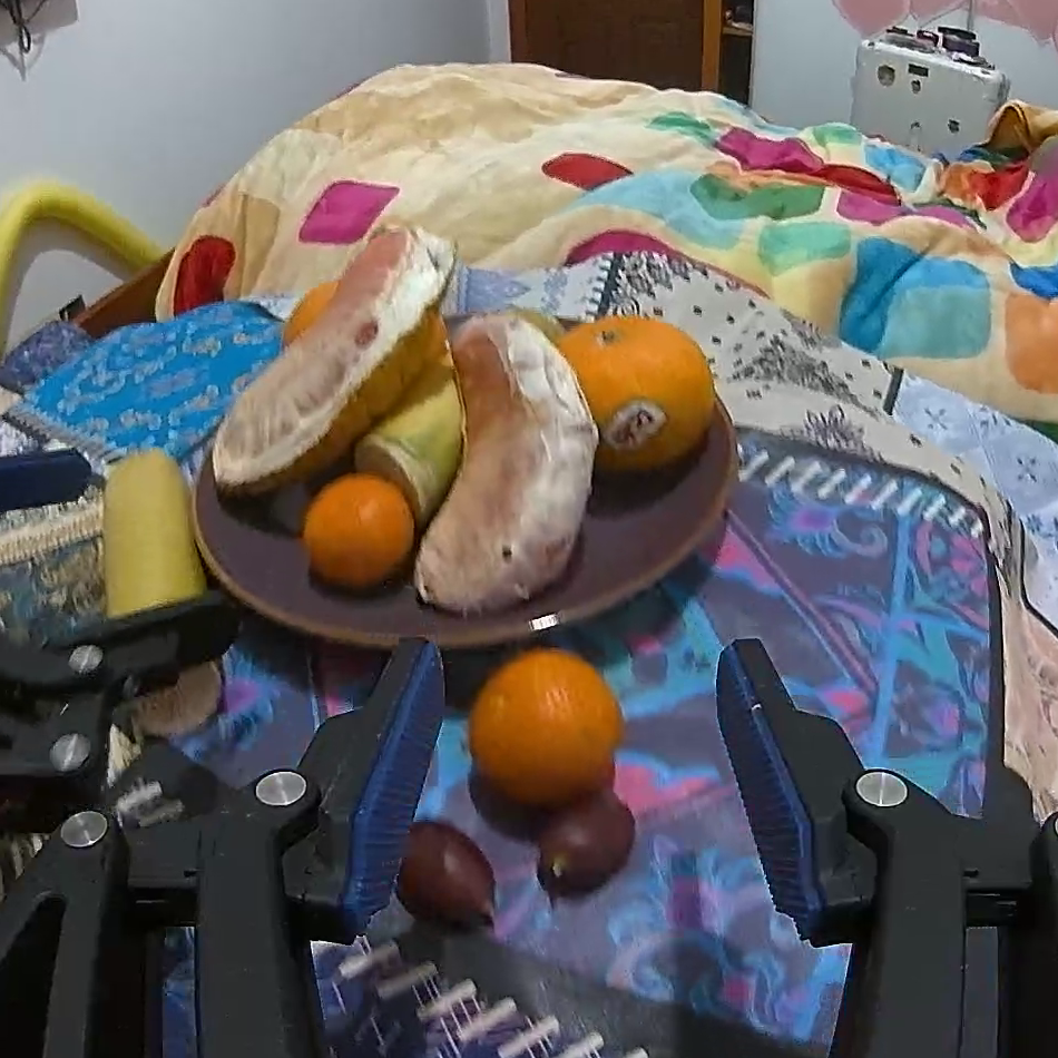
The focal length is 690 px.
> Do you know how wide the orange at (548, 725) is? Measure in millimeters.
35 millimeters.
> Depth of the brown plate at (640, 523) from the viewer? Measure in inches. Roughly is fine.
9 inches.
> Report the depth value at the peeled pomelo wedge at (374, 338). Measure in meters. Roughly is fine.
0.21 meters.
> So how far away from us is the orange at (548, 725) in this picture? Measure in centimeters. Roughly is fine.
15 centimeters.
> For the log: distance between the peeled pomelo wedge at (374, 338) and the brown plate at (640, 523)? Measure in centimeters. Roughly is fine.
10 centimeters.
